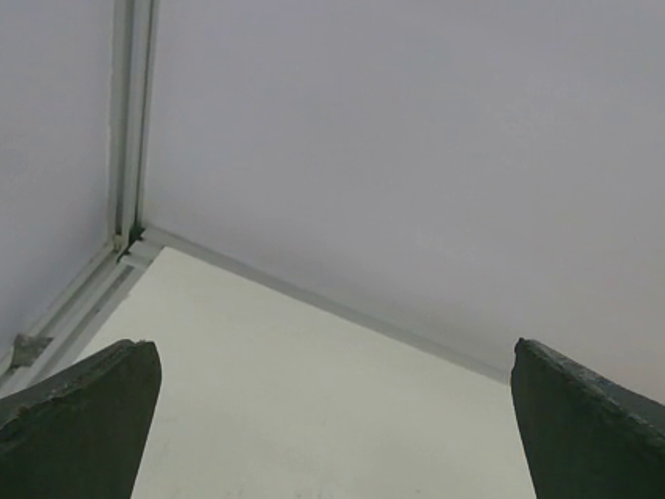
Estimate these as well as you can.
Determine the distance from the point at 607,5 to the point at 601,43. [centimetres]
approx 3 cm

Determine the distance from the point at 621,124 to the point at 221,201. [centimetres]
approx 41 cm

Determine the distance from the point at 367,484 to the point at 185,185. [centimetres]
approx 38 cm

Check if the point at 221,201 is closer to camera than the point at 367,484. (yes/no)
no

